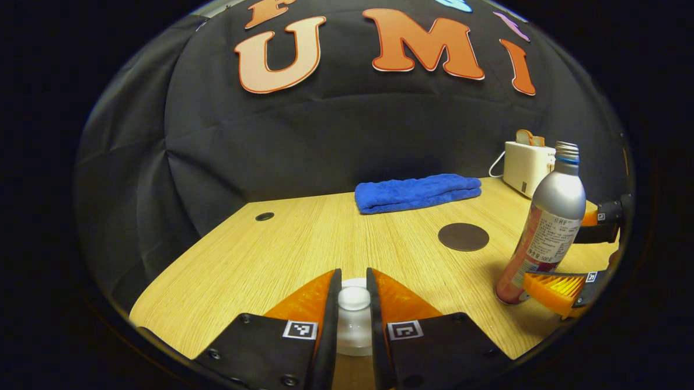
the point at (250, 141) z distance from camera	0.52 m
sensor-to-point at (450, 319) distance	0.06 m
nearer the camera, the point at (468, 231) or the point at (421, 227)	the point at (468, 231)
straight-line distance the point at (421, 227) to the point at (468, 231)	0.09 m
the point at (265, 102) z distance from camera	0.46 m
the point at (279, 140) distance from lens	0.52 m
